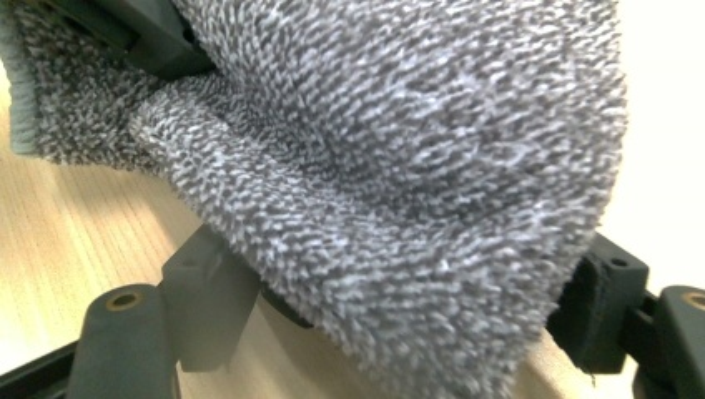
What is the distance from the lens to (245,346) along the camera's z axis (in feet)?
0.313

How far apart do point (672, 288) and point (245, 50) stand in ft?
0.282

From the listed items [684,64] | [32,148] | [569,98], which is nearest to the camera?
[569,98]

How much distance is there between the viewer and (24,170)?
124 millimetres

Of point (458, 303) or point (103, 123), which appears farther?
point (103, 123)

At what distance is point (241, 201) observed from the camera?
69 millimetres

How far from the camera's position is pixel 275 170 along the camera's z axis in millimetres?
74

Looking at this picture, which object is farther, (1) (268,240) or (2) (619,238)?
(2) (619,238)

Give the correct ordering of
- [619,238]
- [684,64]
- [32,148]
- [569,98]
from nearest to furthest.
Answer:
[569,98]
[32,148]
[619,238]
[684,64]

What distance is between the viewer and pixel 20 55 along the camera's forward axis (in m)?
0.079

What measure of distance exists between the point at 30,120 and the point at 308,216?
7.2cm

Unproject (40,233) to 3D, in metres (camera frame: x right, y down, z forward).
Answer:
(-0.097, 0.011, 0.112)

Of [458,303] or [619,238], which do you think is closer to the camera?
[458,303]

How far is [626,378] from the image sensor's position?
0.081 m

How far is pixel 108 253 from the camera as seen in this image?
10.9 cm

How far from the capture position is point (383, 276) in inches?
2.35

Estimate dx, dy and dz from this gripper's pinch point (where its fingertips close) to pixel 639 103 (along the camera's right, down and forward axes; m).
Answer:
(0.101, -0.043, 0.024)

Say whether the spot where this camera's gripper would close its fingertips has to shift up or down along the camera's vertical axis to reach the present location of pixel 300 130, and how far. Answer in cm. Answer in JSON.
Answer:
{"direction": "up", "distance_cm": 2.0}

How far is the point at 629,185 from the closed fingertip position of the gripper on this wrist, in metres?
0.084

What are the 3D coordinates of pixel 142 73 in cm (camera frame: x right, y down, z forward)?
(-5.1, -3.0, 8.7)

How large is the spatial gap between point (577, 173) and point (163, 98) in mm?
85

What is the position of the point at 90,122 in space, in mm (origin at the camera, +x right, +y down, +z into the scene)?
(-64, -19, 88)

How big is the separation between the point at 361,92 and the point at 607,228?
0.096m

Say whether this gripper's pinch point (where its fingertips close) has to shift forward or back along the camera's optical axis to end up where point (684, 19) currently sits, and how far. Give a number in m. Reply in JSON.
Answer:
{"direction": "forward", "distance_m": 0.049}

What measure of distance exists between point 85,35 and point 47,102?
0.019m

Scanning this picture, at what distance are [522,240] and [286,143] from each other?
0.047 metres

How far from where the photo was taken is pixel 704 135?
129mm
